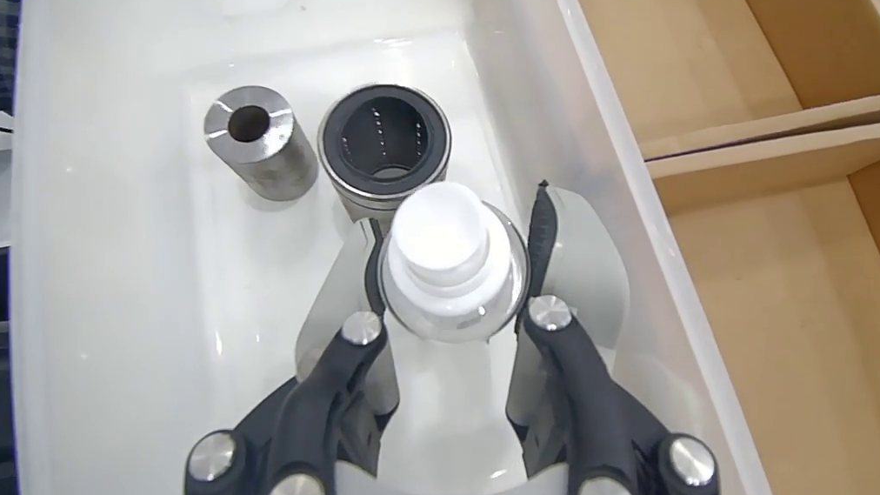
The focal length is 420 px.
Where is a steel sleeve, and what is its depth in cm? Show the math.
Location: (264, 144)
Edge pixels: (219, 97), (312, 185)
Size in the image = √((312 - 219)² + (185 - 97)²) = 128 px
Physical size ≈ 5.7 cm
Distance from the camera = focal length · physical size / size in the image = 420 · 5.7 / 128 = 18.7 cm
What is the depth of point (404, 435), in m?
0.20
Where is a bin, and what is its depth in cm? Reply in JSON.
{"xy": [589, 65], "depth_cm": 14.8}
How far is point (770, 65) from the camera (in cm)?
27.7
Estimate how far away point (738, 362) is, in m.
0.22
